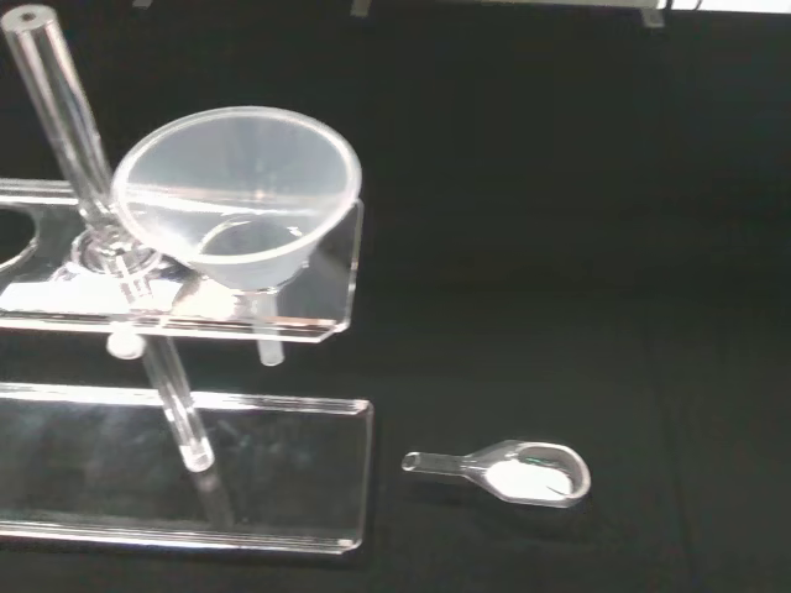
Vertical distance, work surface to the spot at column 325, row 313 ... 18.3 centimeters.
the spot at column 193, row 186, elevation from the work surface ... 20.0 centimeters.
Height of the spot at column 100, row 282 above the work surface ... 18.0 centimeters.
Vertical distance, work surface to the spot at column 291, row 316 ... 18.1 centimeters.
